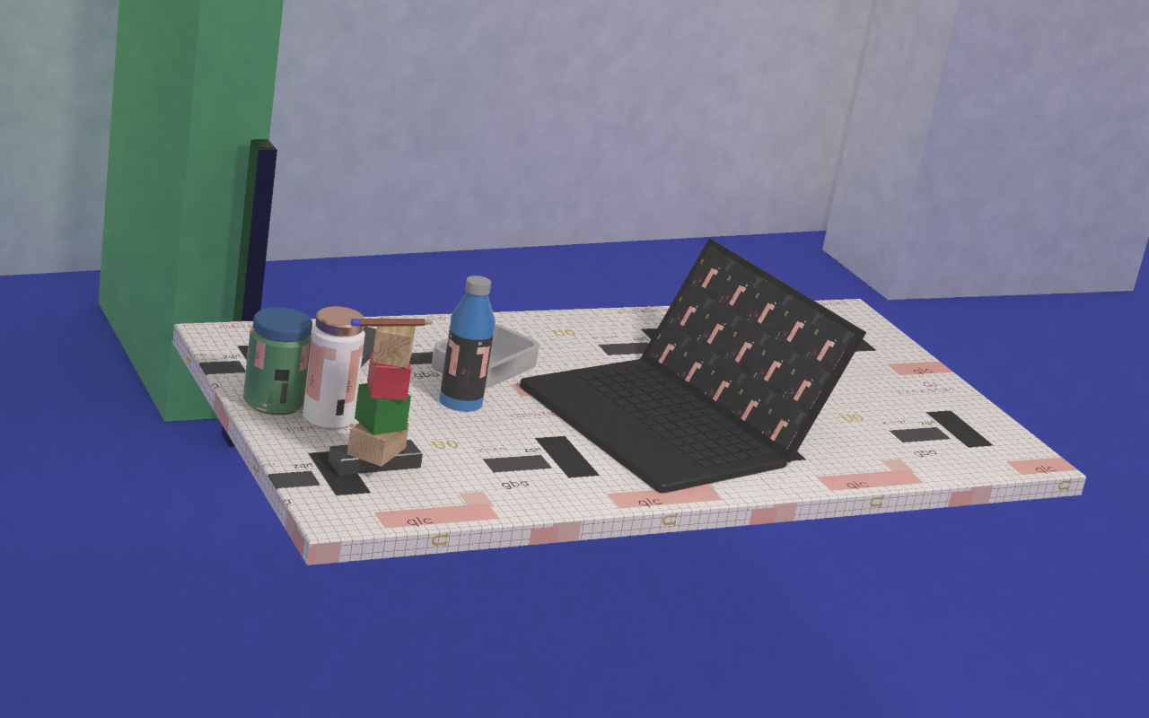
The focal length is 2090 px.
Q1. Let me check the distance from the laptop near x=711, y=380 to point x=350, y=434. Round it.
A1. 2 ft.

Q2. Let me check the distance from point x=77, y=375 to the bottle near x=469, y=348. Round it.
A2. 7 ft.

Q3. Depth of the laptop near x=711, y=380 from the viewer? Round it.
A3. 9 ft.

